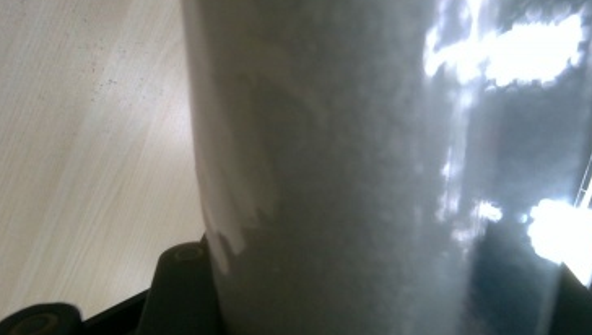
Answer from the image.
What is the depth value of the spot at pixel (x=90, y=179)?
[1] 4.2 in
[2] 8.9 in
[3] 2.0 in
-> [2]
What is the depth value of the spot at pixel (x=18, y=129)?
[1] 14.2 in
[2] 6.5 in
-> [2]
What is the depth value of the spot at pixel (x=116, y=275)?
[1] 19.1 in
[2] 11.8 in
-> [2]
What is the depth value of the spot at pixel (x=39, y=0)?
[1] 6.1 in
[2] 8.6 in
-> [1]
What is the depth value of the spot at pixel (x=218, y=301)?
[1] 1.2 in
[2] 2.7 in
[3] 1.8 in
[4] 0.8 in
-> [2]
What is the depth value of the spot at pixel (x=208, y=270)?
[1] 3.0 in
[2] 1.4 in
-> [1]
